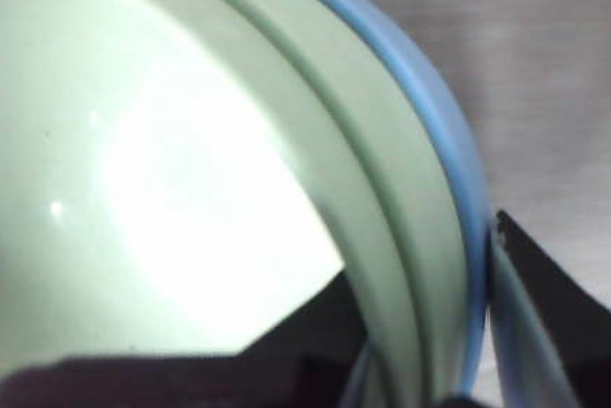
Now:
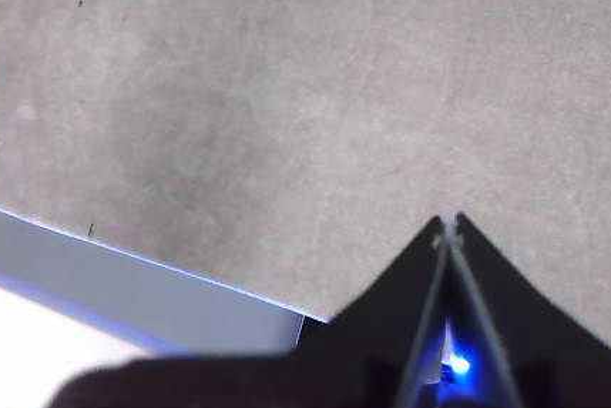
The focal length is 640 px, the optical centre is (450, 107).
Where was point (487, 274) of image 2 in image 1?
on the gripper
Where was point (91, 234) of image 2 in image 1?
out of view
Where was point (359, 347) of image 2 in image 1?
on the gripper
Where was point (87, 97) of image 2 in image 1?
out of view
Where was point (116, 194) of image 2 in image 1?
out of view
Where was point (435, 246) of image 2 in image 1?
on the gripper
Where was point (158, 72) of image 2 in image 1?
out of view
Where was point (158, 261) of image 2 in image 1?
out of view
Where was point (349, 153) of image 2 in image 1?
out of view
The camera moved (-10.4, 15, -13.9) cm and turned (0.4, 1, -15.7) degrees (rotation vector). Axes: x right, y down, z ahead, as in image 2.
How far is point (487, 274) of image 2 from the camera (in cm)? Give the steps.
In image 1: it moves with the camera, so can't triangulate
Estimated depth ≈ 10.3 cm
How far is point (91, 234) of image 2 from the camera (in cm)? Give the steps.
In image 1: out of view, so can't triangulate
Estimated depth ≈ 42.3 cm
